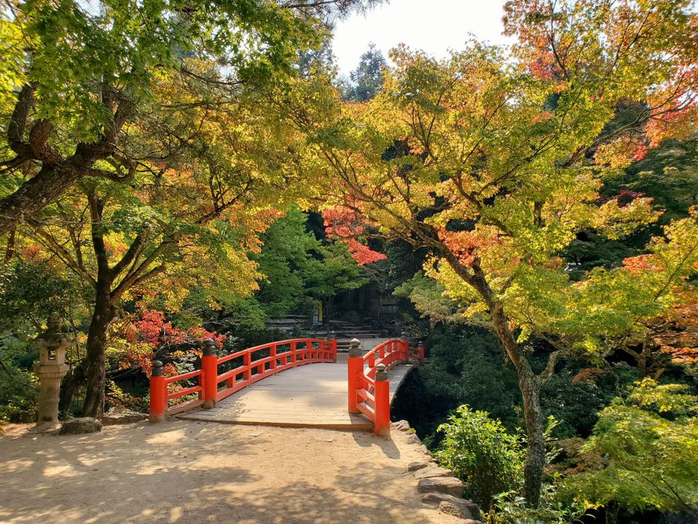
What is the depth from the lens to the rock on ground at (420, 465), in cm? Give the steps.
Opposite edges: (407, 470), (429, 462)
Physical size across the view ≈ 26.9 cm
Apparent size = √((429 - 407)² + (470 - 462)²) = 23 px
Focal length ≈ 420 px
Depth = focal length · physical size / apparent size = 420 · 26.9 / 23 = 491.2 cm
